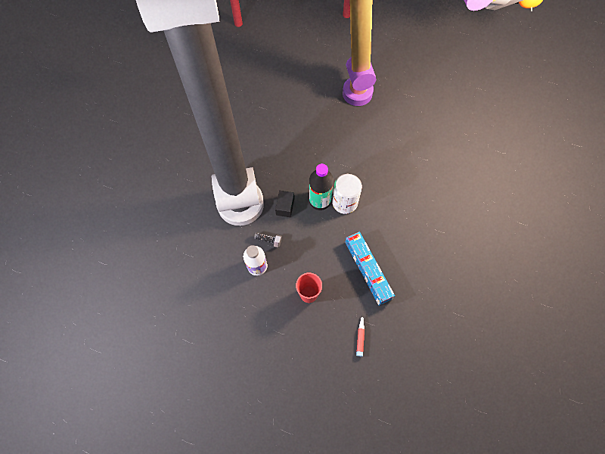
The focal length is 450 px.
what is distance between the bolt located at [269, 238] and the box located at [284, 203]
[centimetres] 11
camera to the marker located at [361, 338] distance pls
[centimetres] 115
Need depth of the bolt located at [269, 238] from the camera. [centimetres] 125
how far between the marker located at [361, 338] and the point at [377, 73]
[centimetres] 86
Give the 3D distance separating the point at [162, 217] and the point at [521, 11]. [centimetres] 141
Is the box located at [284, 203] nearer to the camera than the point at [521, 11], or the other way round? box located at [284, 203]
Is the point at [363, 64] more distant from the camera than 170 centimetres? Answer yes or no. no
